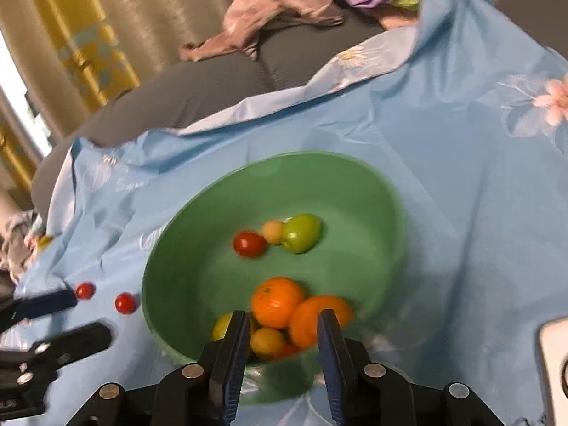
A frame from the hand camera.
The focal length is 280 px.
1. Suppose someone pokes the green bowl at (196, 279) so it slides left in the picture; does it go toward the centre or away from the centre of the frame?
away from the centre
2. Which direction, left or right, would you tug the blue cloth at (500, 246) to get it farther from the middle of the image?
right
